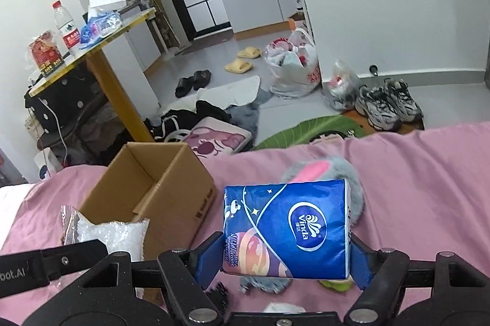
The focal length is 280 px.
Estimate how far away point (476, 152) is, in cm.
31.3
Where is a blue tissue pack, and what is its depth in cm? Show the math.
Position in the image: (286, 226)
Opposite edges: (286, 183), (287, 277)
Span in pixels = √((287 - 286)² + (277 - 183)²) = 94 px
Actual span ≈ 4.4 cm
Distance from the camera = focal length × actual span / span in pixels = 280 × 4.4 / 94 = 13.1 cm
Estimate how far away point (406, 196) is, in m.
0.305
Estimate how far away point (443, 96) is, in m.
1.138
